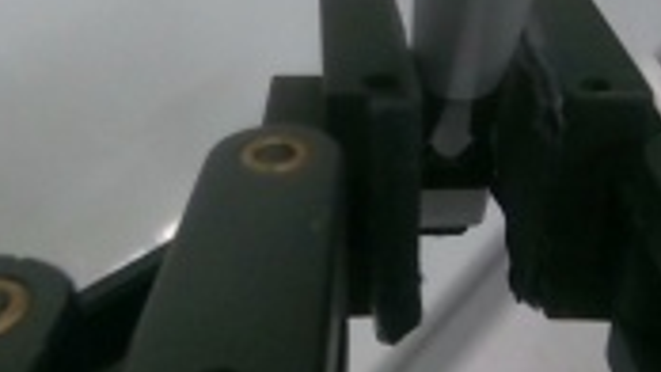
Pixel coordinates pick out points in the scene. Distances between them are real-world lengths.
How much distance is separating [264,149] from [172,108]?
3.75 inches

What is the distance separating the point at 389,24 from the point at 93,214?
8.5 cm

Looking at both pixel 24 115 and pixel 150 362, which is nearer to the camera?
pixel 150 362

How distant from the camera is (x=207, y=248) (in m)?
0.067

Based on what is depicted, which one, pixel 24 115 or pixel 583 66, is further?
pixel 24 115

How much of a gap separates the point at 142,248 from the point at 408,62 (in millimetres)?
92

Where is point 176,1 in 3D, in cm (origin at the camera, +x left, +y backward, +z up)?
(3.2, -17.3, 3.9)

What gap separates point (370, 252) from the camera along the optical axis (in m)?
0.090

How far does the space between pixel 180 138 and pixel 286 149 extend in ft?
0.311

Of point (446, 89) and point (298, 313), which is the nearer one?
point (298, 313)

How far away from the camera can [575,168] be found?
0.274 feet

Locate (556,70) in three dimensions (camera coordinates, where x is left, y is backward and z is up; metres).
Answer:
(-0.024, -0.085, 0.012)

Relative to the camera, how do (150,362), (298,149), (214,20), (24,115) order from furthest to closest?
(214,20) > (24,115) > (298,149) > (150,362)

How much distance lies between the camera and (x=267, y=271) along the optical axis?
65 millimetres

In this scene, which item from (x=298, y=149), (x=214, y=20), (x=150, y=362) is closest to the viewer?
(x=150, y=362)

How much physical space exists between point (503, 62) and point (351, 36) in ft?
0.059

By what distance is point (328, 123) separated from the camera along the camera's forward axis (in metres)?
0.086

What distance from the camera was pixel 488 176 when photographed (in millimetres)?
106

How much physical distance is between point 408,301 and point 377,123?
0.071 feet

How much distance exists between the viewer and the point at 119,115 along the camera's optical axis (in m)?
0.164

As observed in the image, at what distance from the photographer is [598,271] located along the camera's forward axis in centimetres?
8.9

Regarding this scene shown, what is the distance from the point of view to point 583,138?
0.269ft

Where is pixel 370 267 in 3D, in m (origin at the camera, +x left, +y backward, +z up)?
(-0.005, -0.091, -0.009)
